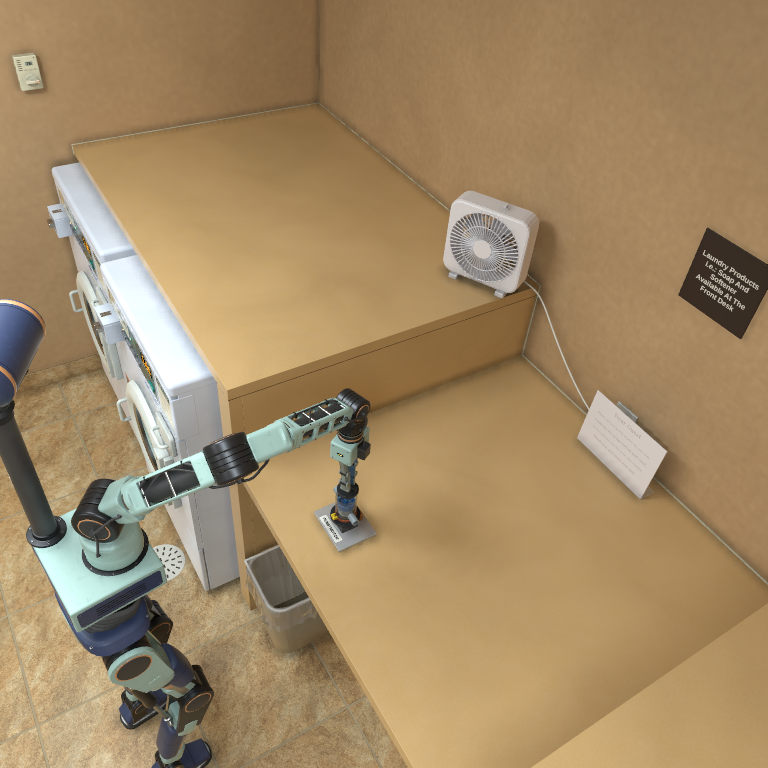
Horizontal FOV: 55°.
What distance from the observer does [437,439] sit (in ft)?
7.601

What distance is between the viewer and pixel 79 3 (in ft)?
8.650

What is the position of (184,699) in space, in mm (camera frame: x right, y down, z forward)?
(-553, 874, 2023)

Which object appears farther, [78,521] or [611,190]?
[611,190]

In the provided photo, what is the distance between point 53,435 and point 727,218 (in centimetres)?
288.9

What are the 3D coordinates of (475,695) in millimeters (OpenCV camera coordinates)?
(216, 736, 1726)

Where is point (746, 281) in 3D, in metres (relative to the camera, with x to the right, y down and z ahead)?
(0.879, -0.249, 1.771)

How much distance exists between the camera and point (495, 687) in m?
1.744

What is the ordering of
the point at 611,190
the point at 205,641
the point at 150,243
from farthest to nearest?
the point at 205,641 → the point at 150,243 → the point at 611,190

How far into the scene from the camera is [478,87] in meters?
2.398

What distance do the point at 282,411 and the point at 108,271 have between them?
812mm

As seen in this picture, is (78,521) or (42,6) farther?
(42,6)

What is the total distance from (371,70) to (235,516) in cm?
181.9

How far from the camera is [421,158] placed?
9.229ft

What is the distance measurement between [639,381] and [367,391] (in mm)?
827

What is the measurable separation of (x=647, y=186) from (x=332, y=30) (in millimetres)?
1757

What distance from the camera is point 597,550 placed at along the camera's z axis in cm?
205.1

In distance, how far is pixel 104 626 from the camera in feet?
5.552

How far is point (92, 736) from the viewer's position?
2408 millimetres

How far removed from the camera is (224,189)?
2755 mm

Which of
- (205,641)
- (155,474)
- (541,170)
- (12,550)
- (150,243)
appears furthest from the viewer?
(12,550)

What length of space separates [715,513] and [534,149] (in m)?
1.213

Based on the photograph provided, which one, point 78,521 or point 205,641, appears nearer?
point 78,521
